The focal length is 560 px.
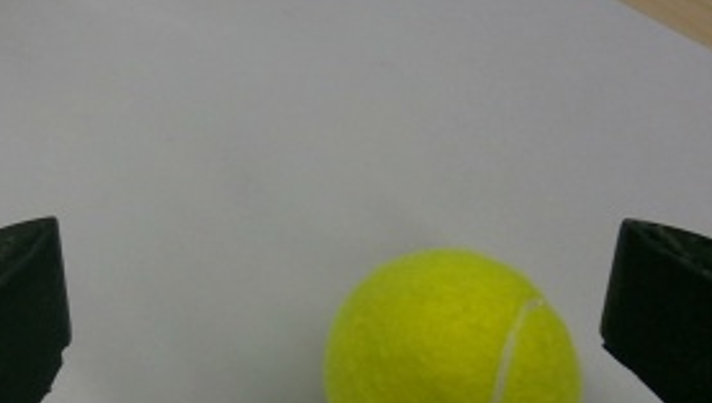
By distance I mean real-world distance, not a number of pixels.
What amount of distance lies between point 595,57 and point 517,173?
9.1cm

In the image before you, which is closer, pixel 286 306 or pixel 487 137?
pixel 286 306

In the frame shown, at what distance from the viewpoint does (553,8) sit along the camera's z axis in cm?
30.9

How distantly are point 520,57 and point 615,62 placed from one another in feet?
0.158

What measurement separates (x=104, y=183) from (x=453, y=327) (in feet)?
0.484

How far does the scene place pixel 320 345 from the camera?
190 millimetres

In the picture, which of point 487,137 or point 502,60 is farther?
point 502,60

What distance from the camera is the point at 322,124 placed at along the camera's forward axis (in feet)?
0.794

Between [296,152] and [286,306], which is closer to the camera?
[286,306]

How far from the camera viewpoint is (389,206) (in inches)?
8.85

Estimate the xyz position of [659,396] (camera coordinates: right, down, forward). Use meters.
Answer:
(0.044, 0.029, 0.087)

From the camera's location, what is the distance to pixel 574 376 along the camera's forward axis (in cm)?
13.9

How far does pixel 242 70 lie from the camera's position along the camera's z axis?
0.828 feet

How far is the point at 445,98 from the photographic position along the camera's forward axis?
0.858 feet

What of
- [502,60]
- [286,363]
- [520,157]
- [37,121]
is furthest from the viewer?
[502,60]

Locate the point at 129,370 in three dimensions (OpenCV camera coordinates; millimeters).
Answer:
(-73, 55, 174)

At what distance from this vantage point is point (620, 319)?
93 mm

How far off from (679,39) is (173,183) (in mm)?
267

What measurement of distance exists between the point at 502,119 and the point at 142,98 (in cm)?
16.0

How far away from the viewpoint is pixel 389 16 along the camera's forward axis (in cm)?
28.7

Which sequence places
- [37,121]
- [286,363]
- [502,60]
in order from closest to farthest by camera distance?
[286,363]
[37,121]
[502,60]

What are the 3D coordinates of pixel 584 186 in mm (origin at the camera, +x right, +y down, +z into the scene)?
(94, -6, 246)

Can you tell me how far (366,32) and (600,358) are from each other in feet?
0.575
